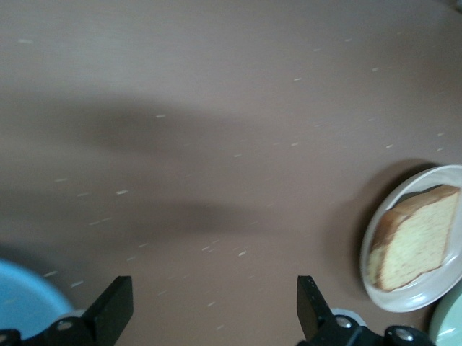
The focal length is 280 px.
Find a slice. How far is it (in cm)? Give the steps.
Position in the image: (411, 237)
Edges: (399, 287), (422, 193)
Size in pixels = √((422 - 399)² + (287 - 193)²) = 97 px
Actual size ≈ 11.4 cm
Depth = focal length × actual size / size in pixels = 280 × 11.4 / 97 = 32.9 cm
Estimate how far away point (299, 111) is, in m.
0.26
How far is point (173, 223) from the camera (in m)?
0.25
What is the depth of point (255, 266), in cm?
29.4
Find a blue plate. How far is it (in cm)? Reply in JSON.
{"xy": [32, 304], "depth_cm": 22.1}
